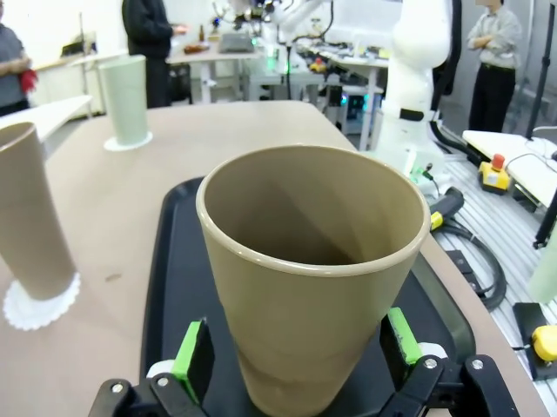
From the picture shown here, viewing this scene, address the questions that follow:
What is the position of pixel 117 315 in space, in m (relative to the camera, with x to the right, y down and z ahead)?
(-0.137, 0.088, 0.236)

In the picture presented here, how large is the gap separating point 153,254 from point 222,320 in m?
0.097

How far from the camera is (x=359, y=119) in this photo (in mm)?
2903

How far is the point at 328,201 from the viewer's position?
0.446ft

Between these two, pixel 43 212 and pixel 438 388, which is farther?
pixel 43 212

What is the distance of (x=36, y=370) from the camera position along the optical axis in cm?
17.8

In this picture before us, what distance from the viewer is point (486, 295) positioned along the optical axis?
43.6cm

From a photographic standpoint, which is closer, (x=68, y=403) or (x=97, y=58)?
(x=68, y=403)

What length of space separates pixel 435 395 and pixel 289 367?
0.058 metres

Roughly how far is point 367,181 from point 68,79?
4089 millimetres

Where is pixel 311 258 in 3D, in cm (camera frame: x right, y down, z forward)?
(1.6, 2.2, 15.3)

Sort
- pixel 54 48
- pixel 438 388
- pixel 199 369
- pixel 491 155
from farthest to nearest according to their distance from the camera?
pixel 54 48 → pixel 491 155 → pixel 199 369 → pixel 438 388

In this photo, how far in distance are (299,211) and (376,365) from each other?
0.147 meters

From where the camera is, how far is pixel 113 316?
0.235m

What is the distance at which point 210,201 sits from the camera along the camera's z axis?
10.9 centimetres

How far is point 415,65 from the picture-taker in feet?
1.884

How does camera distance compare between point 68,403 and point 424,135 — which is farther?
point 424,135

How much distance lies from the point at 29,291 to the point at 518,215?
3.087ft

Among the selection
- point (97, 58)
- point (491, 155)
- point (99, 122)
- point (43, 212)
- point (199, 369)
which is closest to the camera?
point (199, 369)

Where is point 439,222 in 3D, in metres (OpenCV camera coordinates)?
(0.311, 0.018, 0.557)

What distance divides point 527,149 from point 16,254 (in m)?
1.260

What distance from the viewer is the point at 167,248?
0.304 metres

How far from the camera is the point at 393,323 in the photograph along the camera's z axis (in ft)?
0.363
